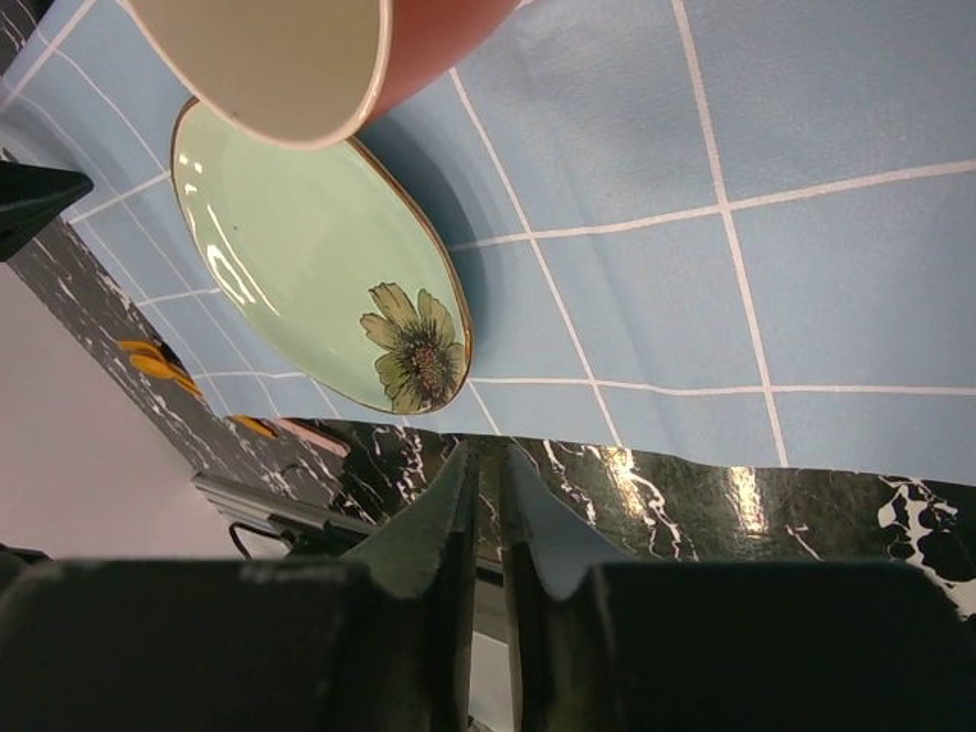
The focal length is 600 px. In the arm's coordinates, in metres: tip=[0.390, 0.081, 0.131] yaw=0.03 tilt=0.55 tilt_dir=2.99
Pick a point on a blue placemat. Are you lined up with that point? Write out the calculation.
Blue placemat: pixel (699, 205)
Spot straight below the gripper: (653, 230)
Error right in the picture ≈ 0.014 m
Error up in the picture ≈ 0.015 m
Picture right, in the arm's axes = (cos(yaw), sin(yaw)) = (cos(0.03), sin(0.03)) = (1.000, 0.030)
Picture up, in the arm's axes = (-sin(yaw), cos(yaw)) = (-0.030, 1.000)
Move = error right × picture right + error up × picture up = 0.014 × (1.000, 0.030) + 0.015 × (-0.030, 1.000) = (0.014, 0.015) m
Goal = tip + move = (0.390, 0.081) + (0.014, 0.015) = (0.404, 0.096) m
Length of the move = √(0.014² + 0.015²) = 0.021 m
Lined up (within 0.02 m)? 0.021 ≥ 0.02, so no
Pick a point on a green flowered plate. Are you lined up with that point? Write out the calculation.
Green flowered plate: pixel (310, 237)
Spot straight below the gripper: (653, 230)
Error right in the picture ≈ -0.181 m
Error up in the picture ≈ -0.055 m
Picture right, in the arm's axes = (cos(yaw), sin(yaw)) = (cos(0.03), sin(0.03)) = (1.000, 0.030)
Picture up, in the arm's axes = (-sin(yaw), cos(yaw)) = (-0.030, 1.000)
Move = error right × picture right + error up × picture up = -0.181 × (1.000, 0.030) + (-0.055) × (-0.030, 1.000) = (-0.179, -0.060) m
Goal = tip + move = (0.390, 0.081) + (-0.179, -0.060) = (0.211, 0.021) m
Length of the move = √((-0.179)² + (-0.060)²) = 0.189 m
Lined up (within 0.02 m)? 0.189 ≥ 0.02, so no
